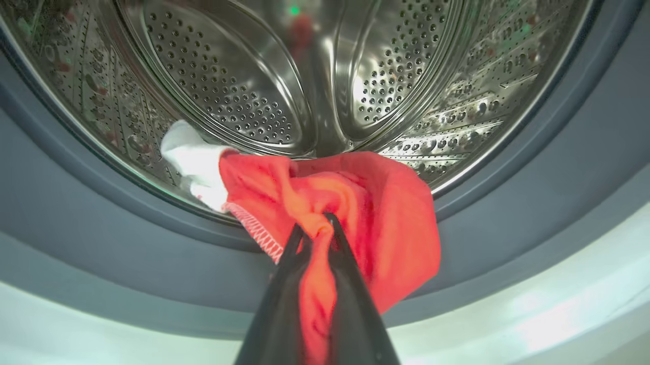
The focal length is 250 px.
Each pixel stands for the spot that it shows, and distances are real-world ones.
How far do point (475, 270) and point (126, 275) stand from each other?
0.593 feet

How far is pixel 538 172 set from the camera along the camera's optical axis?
12.1 centimetres

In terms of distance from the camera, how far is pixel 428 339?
0.539 feet

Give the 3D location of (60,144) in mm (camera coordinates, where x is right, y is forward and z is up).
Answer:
(-158, 137, 31)

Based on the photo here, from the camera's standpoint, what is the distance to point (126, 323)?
0.112m

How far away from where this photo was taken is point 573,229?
107 mm

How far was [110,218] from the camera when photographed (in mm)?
140

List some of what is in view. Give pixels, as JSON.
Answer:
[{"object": "grey rubber ring", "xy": [101, 244]}, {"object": "steel drum", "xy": [229, 91]}, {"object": "red jersey", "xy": [390, 212]}]

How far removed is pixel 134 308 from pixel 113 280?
18mm

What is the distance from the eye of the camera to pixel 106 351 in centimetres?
12.1

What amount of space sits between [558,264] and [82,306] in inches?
9.22

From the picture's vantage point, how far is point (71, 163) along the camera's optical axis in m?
0.138

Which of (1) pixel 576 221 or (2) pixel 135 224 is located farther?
(2) pixel 135 224

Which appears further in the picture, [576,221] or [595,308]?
[595,308]

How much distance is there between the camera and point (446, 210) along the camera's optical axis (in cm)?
15.4

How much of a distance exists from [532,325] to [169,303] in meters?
0.224

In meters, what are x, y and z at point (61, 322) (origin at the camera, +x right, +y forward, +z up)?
(-0.120, 0.104, -0.057)
